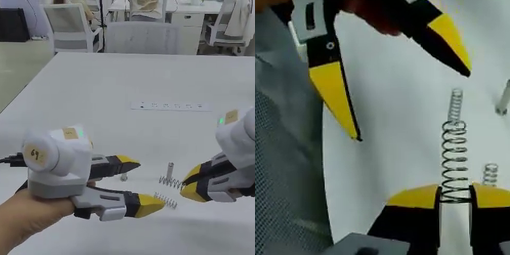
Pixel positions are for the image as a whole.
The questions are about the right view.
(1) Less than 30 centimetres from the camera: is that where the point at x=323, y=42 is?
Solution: yes
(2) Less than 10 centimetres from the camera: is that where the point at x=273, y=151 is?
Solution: no
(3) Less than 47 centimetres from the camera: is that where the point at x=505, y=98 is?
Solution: yes
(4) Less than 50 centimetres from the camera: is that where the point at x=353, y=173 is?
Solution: yes
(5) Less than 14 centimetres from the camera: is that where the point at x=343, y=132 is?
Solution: no
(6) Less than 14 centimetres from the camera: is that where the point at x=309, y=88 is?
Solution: no
